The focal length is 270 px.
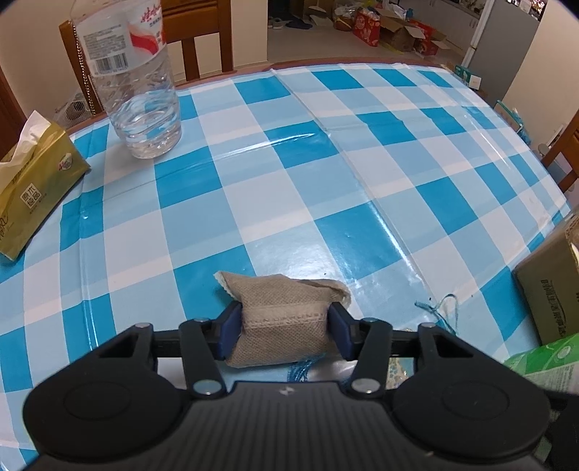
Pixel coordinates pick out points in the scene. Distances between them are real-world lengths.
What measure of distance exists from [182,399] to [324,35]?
10.358 feet

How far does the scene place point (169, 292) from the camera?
0.175 m

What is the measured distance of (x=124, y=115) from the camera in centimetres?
17.9

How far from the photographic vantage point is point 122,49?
4.85 inches

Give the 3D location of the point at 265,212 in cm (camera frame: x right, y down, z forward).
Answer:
(-1.6, -2.4, 21.0)

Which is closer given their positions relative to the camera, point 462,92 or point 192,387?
point 192,387

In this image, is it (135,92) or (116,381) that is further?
(135,92)

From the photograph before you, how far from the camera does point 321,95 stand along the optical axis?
0.967 ft

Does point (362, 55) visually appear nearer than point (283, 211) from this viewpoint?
No

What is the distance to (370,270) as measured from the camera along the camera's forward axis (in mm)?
193

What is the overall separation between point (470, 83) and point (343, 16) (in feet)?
7.108

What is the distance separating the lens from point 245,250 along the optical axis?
194 mm

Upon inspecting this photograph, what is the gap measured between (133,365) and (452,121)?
0.425 m

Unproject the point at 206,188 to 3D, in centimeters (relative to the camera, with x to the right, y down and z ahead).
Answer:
(-6.8, -4.7, 21.8)

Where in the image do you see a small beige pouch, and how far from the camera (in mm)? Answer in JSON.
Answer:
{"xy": [282, 315], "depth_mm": 139}

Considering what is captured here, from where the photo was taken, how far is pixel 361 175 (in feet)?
0.771

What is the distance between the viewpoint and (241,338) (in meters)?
0.137

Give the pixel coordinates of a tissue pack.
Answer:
(36, 174)

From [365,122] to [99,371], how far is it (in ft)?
1.022

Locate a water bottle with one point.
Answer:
(138, 83)
